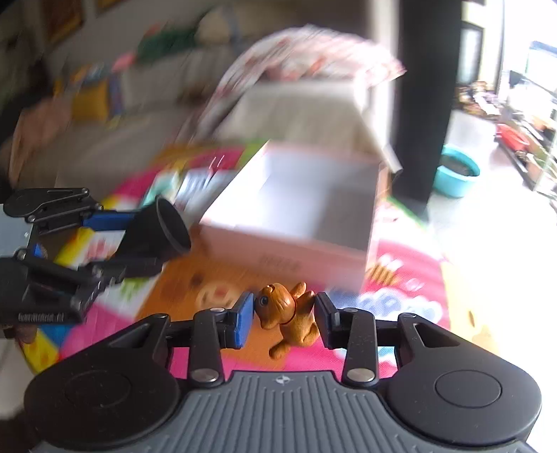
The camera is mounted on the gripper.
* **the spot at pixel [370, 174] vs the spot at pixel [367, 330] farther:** The spot at pixel [370, 174]
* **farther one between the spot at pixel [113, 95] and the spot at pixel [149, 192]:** The spot at pixel [113, 95]
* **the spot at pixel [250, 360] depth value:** 0.242 m
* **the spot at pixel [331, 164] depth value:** 0.389 m
